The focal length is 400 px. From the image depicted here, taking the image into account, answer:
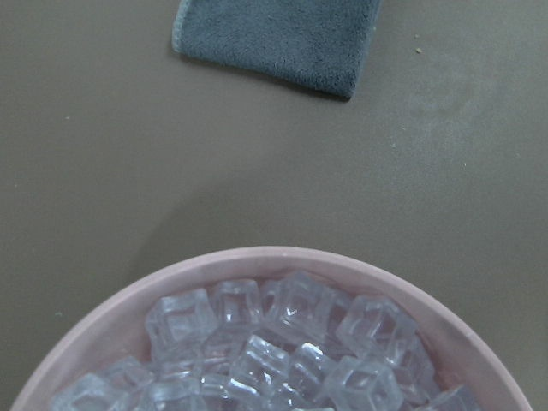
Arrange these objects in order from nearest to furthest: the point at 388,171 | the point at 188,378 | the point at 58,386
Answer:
the point at 58,386 → the point at 188,378 → the point at 388,171

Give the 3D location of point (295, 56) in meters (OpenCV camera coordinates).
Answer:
(0.013, -0.094, 0.252)

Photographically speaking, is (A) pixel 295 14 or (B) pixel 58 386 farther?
(A) pixel 295 14

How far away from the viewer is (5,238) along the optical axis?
0.25 m

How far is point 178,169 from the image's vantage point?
252 millimetres

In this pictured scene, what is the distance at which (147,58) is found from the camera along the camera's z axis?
0.866 ft

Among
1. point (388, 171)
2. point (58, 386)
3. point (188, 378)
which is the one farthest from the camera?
point (388, 171)

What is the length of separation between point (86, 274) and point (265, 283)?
131 millimetres

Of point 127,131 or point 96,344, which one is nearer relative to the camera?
point 96,344

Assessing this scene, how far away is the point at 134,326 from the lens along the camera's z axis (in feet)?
0.56

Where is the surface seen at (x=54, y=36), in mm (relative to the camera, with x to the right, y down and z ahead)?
(-149, -114, 267)

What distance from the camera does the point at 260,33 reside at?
0.833 ft

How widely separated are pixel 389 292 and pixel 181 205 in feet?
0.47

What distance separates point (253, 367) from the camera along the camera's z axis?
183mm

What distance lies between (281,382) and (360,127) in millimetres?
160

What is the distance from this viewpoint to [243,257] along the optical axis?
0.485 ft

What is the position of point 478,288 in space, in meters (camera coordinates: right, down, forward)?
(0.123, 0.052, 0.240)

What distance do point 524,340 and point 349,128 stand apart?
0.17 metres

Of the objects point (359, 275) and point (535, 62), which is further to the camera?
point (535, 62)

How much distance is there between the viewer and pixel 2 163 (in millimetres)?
253

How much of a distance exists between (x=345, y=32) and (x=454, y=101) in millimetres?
84

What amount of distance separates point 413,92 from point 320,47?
0.221 ft

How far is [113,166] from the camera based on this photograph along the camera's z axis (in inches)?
9.95
